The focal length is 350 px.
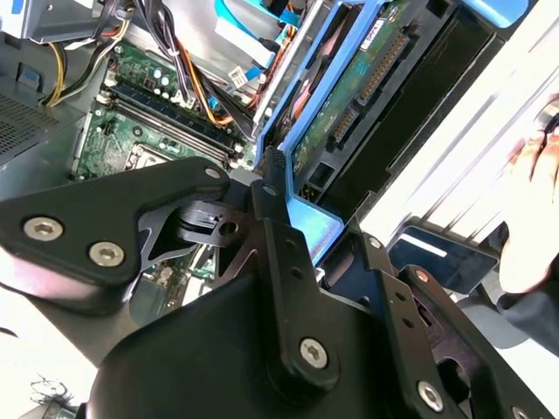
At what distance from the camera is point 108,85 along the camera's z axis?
0.344 metres

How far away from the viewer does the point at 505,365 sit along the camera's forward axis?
9.0 cm

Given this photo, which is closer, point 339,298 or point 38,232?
point 38,232

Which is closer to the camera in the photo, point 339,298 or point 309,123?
point 339,298

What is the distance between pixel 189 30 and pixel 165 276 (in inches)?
11.76

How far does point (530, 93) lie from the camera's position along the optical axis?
380mm

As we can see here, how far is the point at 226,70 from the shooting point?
1.196ft

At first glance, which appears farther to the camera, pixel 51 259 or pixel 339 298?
pixel 339 298

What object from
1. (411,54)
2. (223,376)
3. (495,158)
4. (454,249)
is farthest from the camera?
(454,249)

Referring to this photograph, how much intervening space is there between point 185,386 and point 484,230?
1.687 feet

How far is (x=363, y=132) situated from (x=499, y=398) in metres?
0.089

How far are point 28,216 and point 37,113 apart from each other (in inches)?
13.74

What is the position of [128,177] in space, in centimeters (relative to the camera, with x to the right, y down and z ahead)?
(-3.8, -0.8, 8.9)

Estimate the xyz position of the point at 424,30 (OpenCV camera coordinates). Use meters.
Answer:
(0.048, -0.058, 0.112)

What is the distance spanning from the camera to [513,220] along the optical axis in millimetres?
457

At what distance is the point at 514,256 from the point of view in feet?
1.707

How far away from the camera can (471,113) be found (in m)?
0.391

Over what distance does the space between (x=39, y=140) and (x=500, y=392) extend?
367 mm

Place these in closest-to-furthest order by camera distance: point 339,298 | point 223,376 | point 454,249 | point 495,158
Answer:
point 223,376 → point 339,298 → point 495,158 → point 454,249

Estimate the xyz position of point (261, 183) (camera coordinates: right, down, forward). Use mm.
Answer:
(-6, -8, 117)

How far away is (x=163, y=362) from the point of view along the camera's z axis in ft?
0.183

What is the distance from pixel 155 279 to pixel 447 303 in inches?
16.12

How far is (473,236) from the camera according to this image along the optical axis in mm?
477
